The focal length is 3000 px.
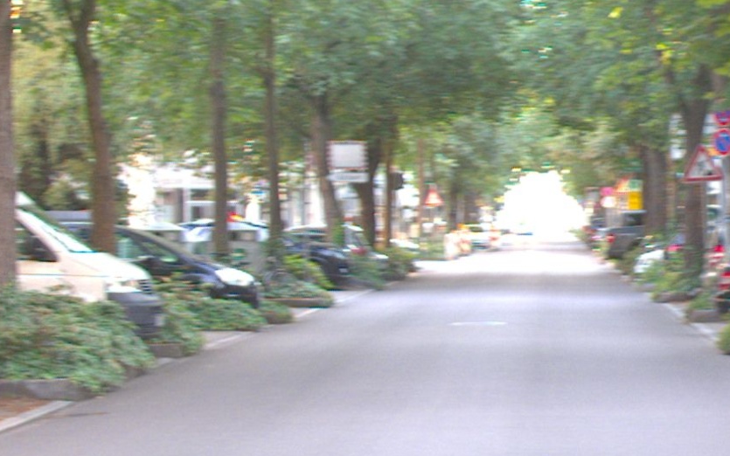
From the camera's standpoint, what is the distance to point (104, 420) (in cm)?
2515

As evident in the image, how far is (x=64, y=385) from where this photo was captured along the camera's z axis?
2793cm

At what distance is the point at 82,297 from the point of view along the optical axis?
102 feet

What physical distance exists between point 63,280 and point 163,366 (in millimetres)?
2483

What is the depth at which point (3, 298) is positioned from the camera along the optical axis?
2953 cm

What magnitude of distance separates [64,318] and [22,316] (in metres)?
1.05

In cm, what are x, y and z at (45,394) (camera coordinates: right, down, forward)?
(-294, 153, 2788)

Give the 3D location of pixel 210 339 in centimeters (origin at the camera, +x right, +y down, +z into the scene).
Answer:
(-187, 134, 3630)

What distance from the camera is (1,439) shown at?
76.3 feet

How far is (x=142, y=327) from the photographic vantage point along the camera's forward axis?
3118cm

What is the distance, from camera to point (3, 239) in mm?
29980

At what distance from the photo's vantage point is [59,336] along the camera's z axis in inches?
1127

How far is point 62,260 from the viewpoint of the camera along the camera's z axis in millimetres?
33818

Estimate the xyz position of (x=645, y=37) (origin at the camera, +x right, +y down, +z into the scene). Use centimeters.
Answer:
(573, -388, 6090)
